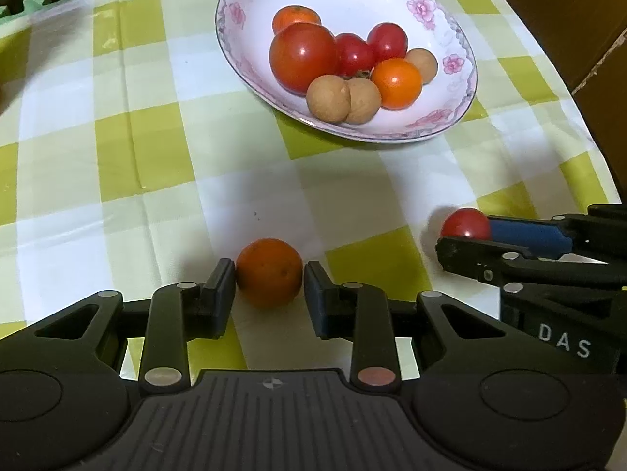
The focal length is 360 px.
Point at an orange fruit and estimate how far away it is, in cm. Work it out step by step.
Pixel: (268, 268)
Opposite edges: (269, 238), (269, 307)
Apparent size = 307 - 238 = 69 px
Actual size ~ 3.0 cm
Depth = focal length * actual size / apparent size = 360 * 3.0 / 69 = 15.7 cm
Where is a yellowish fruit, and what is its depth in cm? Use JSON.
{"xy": [365, 95], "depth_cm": 19.6}
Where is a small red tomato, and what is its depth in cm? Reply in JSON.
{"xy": [387, 39], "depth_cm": 21.9}
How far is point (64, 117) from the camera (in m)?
0.203
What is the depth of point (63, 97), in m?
0.209
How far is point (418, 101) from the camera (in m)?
0.228
